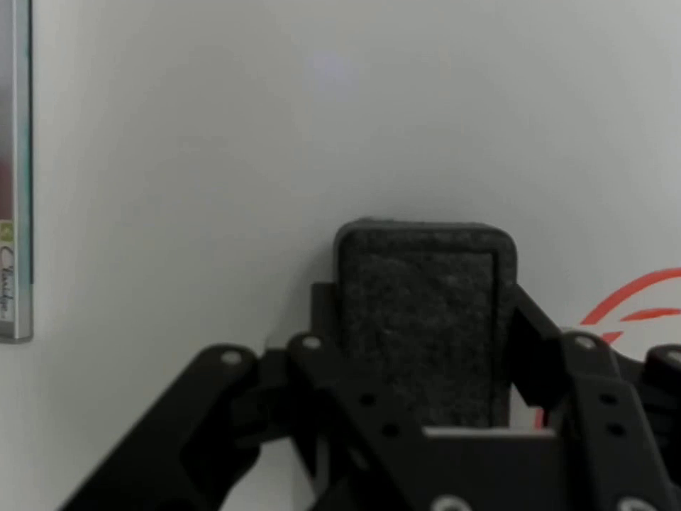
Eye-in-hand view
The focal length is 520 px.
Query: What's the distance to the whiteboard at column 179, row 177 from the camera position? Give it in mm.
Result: 227 millimeters
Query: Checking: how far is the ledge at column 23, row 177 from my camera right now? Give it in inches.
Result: 9.5 inches
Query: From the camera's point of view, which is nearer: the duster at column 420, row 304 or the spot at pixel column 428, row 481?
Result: the spot at pixel column 428, row 481
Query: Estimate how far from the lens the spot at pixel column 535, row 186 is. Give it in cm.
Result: 20.1 centimeters
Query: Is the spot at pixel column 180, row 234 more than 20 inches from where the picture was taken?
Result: no
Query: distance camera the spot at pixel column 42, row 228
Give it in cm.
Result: 24.8 centimeters
